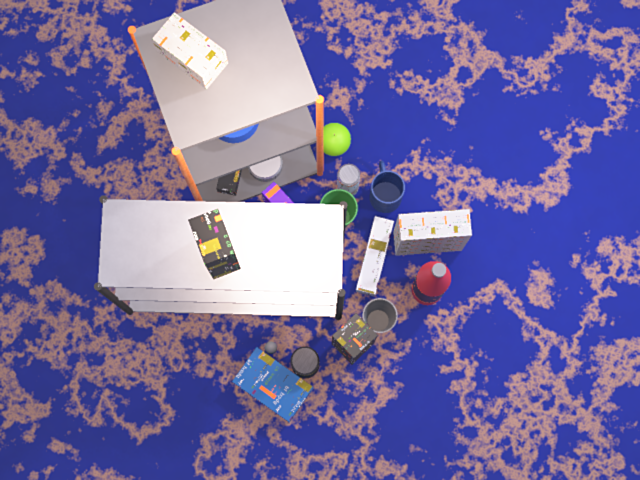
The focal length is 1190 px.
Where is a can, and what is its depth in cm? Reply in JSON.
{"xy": [305, 362], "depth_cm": 271.0}
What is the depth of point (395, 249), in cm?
286.8
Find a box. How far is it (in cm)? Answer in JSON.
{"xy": [214, 244], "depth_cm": 226.8}
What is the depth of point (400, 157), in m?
2.924
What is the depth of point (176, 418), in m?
2.808
